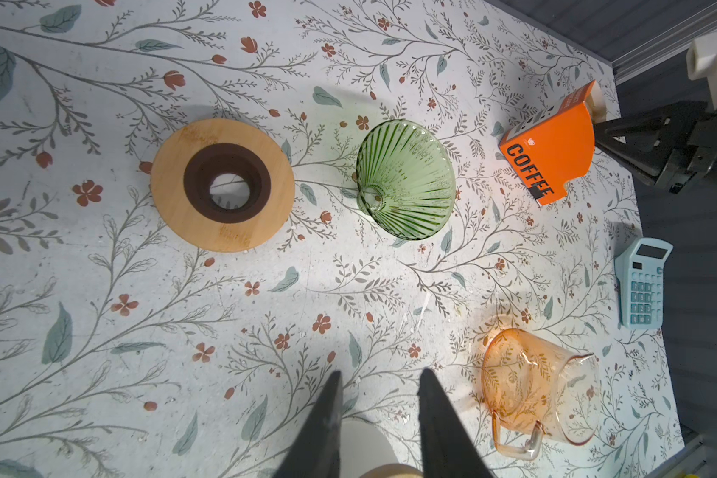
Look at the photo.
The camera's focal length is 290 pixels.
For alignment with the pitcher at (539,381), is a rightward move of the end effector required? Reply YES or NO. YES.
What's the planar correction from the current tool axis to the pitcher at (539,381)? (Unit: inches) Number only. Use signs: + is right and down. [6.7, 7.4]
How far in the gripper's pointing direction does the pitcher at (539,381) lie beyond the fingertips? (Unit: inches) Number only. 5.4
